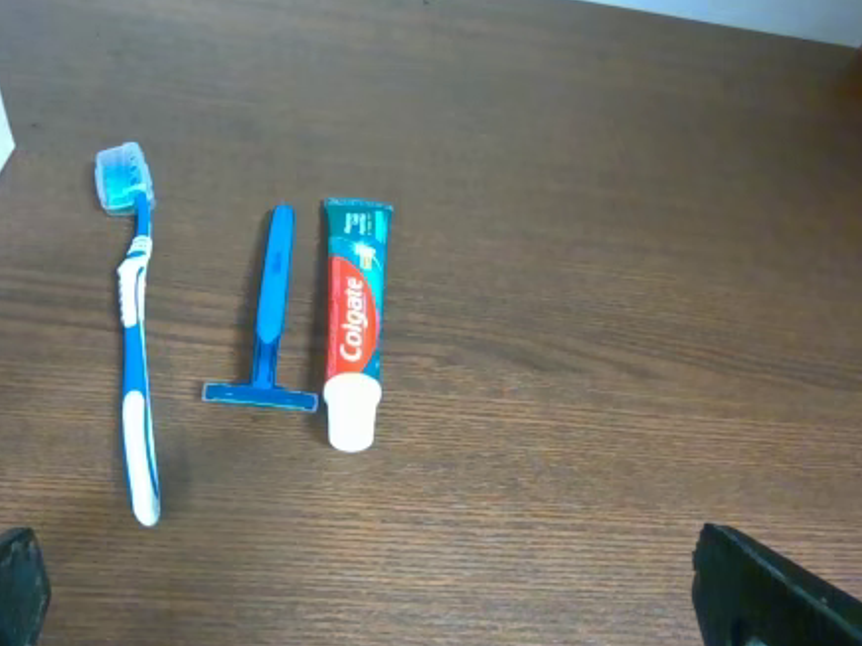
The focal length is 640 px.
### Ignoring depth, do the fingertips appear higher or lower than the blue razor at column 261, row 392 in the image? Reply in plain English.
In the image, the fingertips appear lower than the blue razor at column 261, row 392.

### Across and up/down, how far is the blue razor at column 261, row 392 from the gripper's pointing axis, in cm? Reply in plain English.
The alignment correction needed for the blue razor at column 261, row 392 in gripper coordinates is 3.7 cm left and 5.6 cm down.

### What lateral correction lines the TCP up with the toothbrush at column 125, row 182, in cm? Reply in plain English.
The arm's lateral step to align the jaws with the toothbrush at column 125, row 182 is 11.0 cm left.

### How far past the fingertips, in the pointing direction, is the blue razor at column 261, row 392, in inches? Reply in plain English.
Counting only the direction the gripper points, the blue razor at column 261, row 392 is ahead of the jaw tips by 5.8 in.

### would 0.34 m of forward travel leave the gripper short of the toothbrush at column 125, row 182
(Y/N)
N

